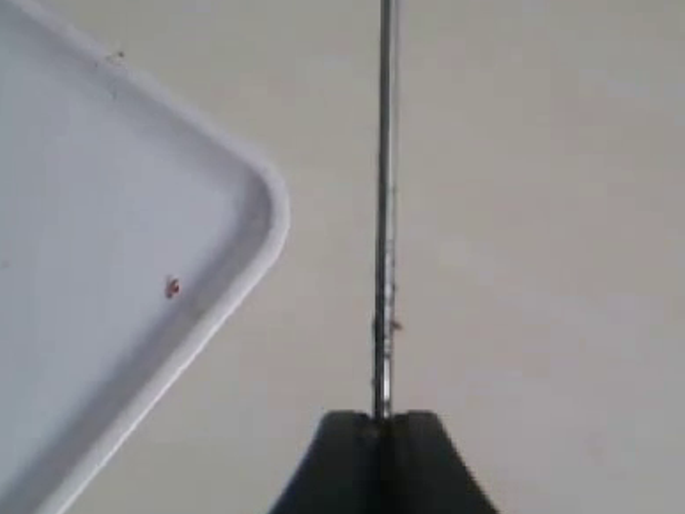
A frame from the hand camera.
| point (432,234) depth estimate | 11.9 in |
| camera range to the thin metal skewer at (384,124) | 12.5 in |
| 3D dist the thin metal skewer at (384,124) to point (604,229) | 3.4 in |
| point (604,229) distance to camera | 11.9 in |
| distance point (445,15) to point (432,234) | 3.7 in |
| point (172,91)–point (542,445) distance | 7.1 in |
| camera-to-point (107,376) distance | 11.0 in |
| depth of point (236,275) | 11.5 in |
